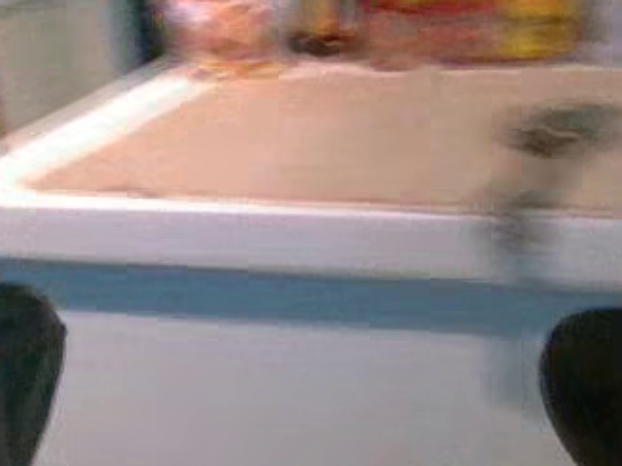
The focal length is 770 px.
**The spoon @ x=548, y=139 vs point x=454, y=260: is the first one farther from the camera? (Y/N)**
Y

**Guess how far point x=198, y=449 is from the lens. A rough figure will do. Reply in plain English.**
48 centimeters.

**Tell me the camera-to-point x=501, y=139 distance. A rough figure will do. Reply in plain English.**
Depth: 47 centimeters.

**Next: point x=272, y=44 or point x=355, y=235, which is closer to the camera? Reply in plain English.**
It looks like point x=355, y=235 is nearer.

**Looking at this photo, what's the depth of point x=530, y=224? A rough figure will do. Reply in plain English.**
Point x=530, y=224 sits about 36 centimeters away.

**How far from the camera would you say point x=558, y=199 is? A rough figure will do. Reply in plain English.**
Point x=558, y=199 sits about 38 centimeters away.

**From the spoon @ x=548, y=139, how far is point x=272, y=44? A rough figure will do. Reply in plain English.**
Somewhere around 34 centimeters.

